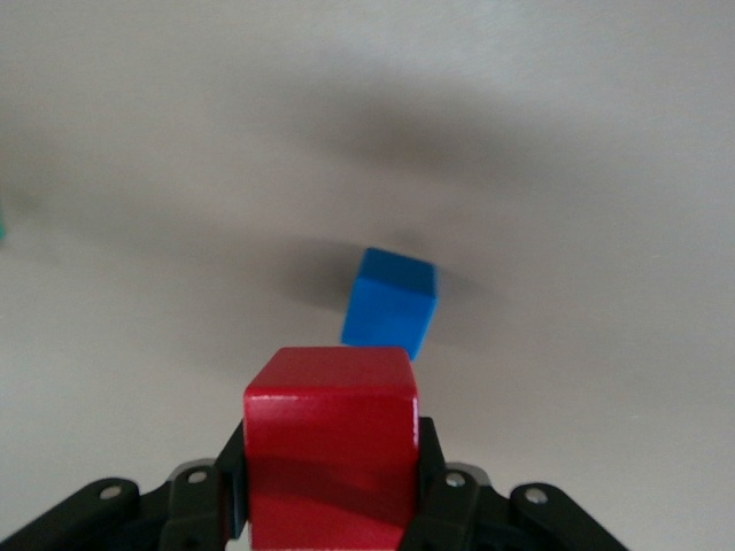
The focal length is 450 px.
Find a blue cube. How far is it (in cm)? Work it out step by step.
Pixel: (391, 301)
Edge pixels: (350, 294), (433, 314)
Size in pixels = sqrt((433 - 350)**2 + (314 - 294)**2) = 85 px
Actual size ~ 5.0 cm
Depth = focal length * actual size / size in pixels = 450 * 5.0 / 85 = 26.5 cm
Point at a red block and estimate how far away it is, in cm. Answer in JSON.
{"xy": [330, 442], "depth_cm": 12.9}
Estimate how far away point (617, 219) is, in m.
0.274
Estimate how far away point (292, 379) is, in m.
0.138
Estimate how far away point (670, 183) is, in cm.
26.1
